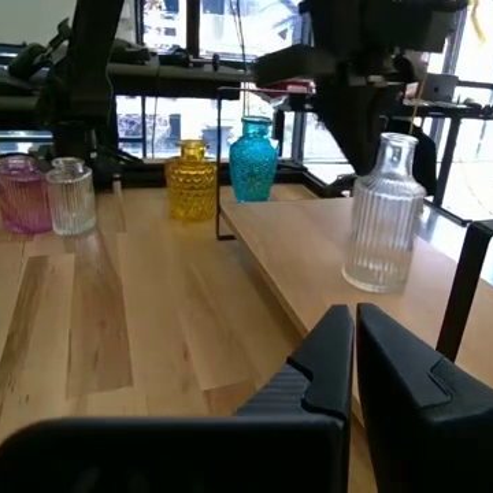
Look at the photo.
[request] Width of the yellow vase @ (191, 173) please.
A: 65mm
B: 96mm
[reply] A
[request] Length of the yellow vase @ (191, 173)?
A: 505mm
B: 238mm
C: 1071mm
D: 112mm
[reply] D
[request] Who's closer to the camera, the blue vase @ (252, 151) or the pink vase @ (21, 182)?
A: the blue vase
B: the pink vase
[reply] B
